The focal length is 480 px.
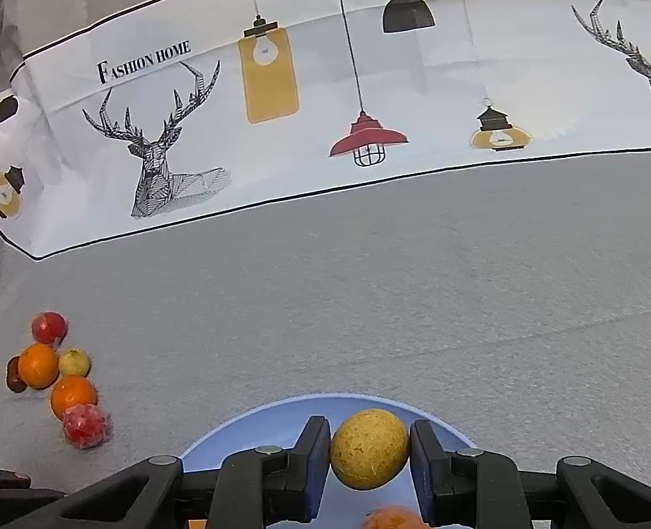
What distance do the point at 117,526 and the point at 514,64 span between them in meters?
0.554

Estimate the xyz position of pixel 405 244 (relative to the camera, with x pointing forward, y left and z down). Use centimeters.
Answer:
(38.0, -6.2, -1.6)

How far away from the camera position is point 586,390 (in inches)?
9.62

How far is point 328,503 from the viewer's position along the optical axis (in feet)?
0.749

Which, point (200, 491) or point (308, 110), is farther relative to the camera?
point (308, 110)

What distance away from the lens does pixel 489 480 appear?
0.268ft

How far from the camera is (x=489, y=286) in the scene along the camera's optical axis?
32.6cm

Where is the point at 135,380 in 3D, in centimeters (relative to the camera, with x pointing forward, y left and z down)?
(33.6, 14.3, 8.3)

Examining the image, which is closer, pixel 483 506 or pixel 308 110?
pixel 483 506

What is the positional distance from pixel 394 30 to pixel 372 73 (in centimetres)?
5.8

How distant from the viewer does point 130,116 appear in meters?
0.565

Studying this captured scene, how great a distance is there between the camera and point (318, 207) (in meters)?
0.447

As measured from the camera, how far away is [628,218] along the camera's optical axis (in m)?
0.343

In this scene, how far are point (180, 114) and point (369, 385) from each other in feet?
1.378

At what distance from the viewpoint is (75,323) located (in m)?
0.406

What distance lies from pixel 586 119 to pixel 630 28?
0.512 feet

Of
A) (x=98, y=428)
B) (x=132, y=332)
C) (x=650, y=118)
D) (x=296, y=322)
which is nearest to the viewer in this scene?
(x=98, y=428)
